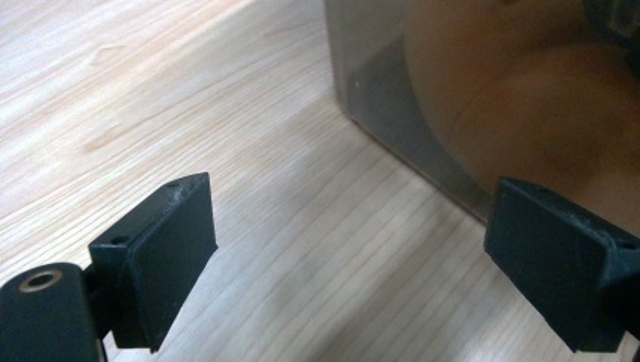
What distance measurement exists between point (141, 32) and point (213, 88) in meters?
0.072

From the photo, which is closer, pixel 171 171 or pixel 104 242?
pixel 104 242

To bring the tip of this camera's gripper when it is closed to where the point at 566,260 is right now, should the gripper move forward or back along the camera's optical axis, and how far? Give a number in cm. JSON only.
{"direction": "back", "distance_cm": 4.5}

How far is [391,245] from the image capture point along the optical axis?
13.8 centimetres

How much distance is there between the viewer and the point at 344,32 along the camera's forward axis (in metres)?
0.127

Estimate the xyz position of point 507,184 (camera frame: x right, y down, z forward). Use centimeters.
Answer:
(4.9, 0.1, 8.5)

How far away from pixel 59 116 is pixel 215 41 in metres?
0.095

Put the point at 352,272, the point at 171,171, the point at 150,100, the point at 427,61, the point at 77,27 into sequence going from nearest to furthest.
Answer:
the point at 427,61 → the point at 352,272 → the point at 171,171 → the point at 150,100 → the point at 77,27

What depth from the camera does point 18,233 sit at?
0.478ft

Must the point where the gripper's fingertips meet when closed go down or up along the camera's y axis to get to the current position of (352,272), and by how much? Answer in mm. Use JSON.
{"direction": "down", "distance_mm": 30}

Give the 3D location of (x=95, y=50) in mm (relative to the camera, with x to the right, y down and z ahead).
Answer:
(-138, -80, 199)

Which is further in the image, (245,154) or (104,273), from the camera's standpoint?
(245,154)

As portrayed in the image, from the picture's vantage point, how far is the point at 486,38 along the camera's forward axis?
0.087 meters

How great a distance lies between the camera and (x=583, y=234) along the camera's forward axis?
0.213 feet

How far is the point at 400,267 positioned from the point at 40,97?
8.40 inches

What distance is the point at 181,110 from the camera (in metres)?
0.175

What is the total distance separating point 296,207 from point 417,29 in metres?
0.085

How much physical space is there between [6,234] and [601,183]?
0.738 ft

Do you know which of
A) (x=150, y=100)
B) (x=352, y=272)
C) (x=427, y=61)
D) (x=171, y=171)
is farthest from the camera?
(x=150, y=100)

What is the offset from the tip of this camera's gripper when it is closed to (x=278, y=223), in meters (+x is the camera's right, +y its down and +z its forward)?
(-0.028, 0.011, 0.030)

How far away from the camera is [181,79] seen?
186mm

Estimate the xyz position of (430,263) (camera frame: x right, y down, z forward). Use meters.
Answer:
(0.046, 0.034, 0.134)

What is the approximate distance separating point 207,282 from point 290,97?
0.102 meters

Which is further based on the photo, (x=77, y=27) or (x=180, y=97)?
(x=77, y=27)

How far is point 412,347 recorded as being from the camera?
121 millimetres

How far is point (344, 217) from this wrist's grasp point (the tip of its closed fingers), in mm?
32

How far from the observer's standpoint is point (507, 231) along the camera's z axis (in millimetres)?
85
